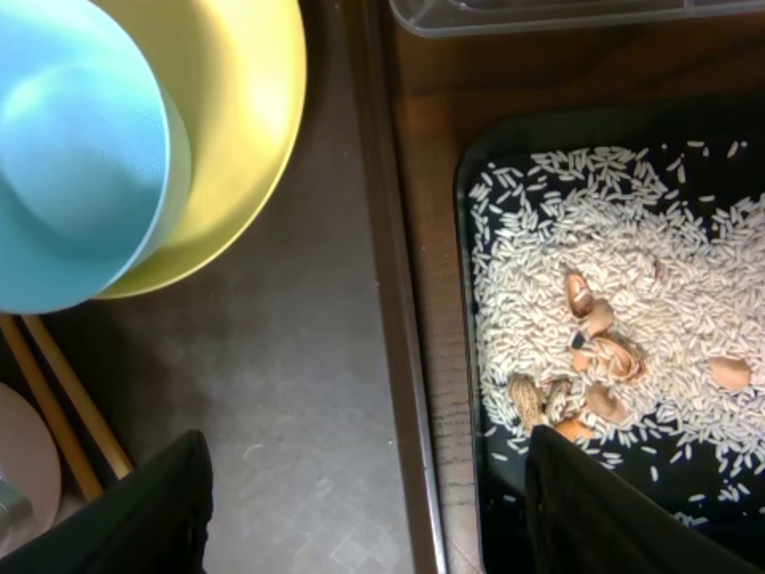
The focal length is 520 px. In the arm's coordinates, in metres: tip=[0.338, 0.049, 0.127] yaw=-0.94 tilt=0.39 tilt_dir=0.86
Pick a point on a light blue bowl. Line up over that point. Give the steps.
Light blue bowl: at (24, 134)
Spot straight below the gripper: (388, 348)
Offset right in the image ≈ -0.167 m
Offset up in the image ≈ 0.096 m
Image right, in the arm's axes = (cos(yaw), sin(yaw)) = (cos(-0.94), sin(-0.94)) = (0.590, -0.808)
Image up, in the arm's axes = (-sin(yaw), cos(yaw)) = (0.808, 0.590)
Move = offset right × image right + offset up × image up = -0.167 × (0.590, -0.808) + 0.096 × (0.808, 0.590) = (-0.021, 0.192) m
Target = tip + move = (0.338, 0.049) + (-0.021, 0.192) = (0.317, 0.241) m
Distance to move = √((-0.021)² + 0.192²) = 0.193 m
Already lined up (within 0.02 m)? 0.193 ≥ 0.02, so no
